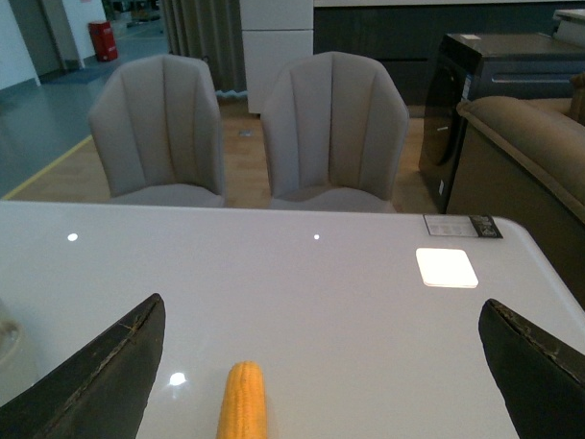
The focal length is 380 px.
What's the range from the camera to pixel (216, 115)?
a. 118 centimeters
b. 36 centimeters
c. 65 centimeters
a
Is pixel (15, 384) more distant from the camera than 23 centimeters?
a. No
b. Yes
b
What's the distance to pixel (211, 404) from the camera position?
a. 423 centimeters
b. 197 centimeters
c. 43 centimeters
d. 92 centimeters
c
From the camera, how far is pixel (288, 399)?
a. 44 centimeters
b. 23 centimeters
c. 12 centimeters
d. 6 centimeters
a
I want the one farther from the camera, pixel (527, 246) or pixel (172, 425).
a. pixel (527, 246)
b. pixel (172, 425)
a
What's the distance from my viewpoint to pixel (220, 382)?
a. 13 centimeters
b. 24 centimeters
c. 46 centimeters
c
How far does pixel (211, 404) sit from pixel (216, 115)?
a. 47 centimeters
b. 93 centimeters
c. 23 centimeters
b
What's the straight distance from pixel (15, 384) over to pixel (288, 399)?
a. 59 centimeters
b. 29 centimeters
b
